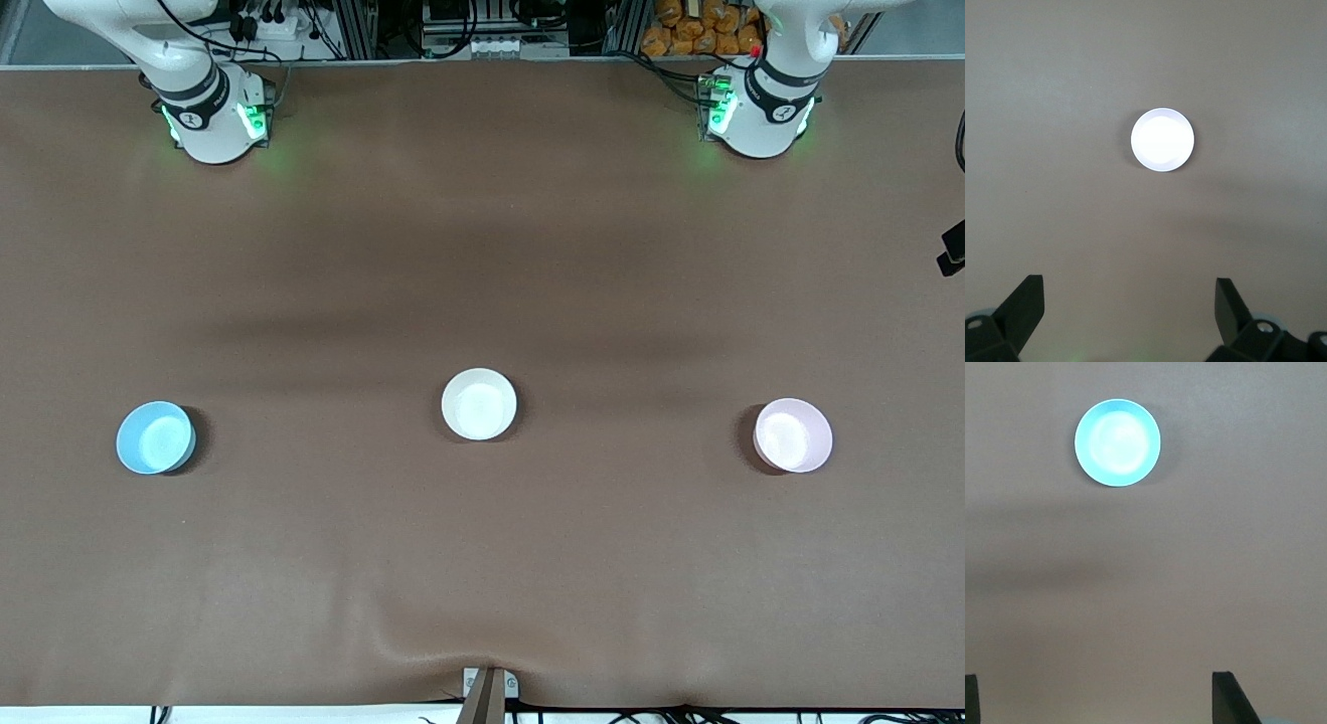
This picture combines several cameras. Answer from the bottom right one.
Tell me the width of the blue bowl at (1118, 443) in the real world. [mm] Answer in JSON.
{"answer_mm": 124}

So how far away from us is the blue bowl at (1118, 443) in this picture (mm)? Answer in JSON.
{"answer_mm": 588}

